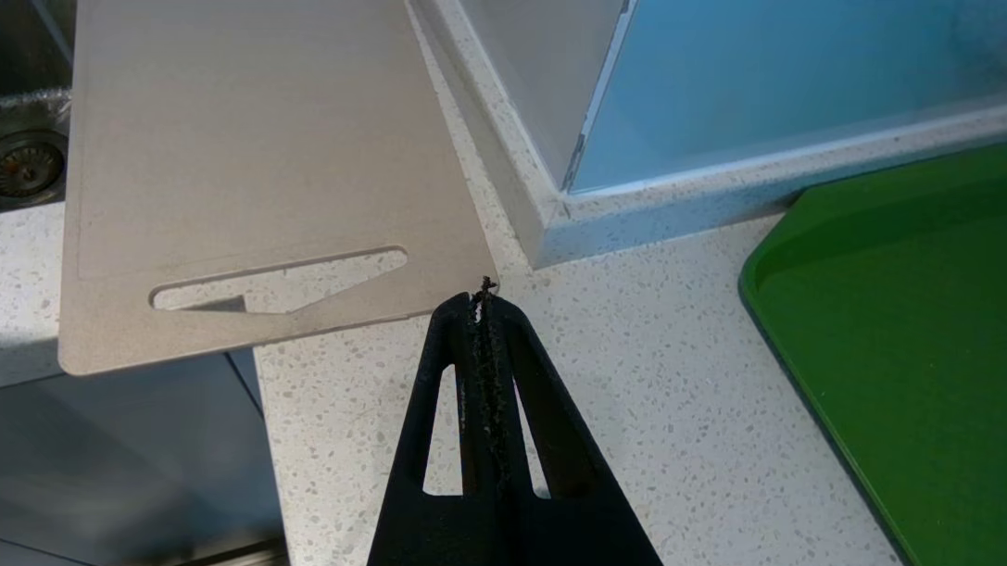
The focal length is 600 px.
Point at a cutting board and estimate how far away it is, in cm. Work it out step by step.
Position in the image: (263, 163)
Edge pixels: (68, 187), (466, 187)
Span in the image = 466 − 68 = 398 px
Physical span ≈ 25.7 cm
Depth = focal length × physical span / span in the image = 600 × 25.7 / 398 = 38.7 cm
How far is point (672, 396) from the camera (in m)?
0.33
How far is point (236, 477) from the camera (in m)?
0.69
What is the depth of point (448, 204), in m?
0.38
